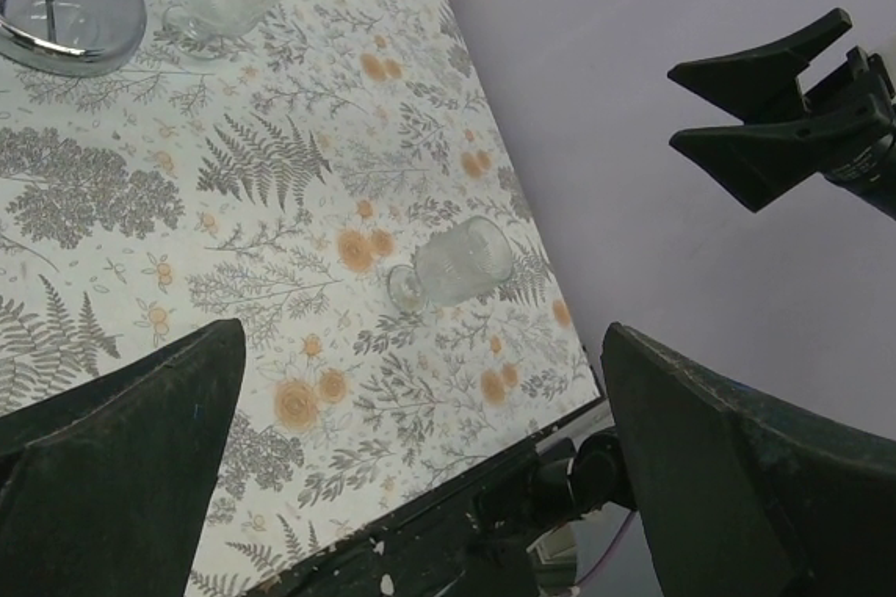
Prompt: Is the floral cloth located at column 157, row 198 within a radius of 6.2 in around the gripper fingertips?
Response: No.

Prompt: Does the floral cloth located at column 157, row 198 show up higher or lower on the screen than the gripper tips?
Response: Higher.

